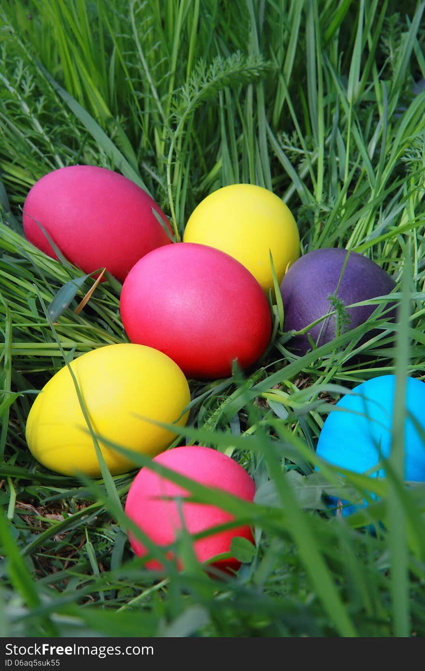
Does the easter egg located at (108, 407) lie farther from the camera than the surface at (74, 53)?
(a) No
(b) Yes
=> a
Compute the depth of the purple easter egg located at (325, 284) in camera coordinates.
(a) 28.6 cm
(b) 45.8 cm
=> a
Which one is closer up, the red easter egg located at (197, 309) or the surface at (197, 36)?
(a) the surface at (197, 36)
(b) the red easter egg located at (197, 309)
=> b
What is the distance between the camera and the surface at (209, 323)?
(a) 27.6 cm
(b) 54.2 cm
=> a
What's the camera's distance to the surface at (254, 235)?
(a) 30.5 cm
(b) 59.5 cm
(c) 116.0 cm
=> a
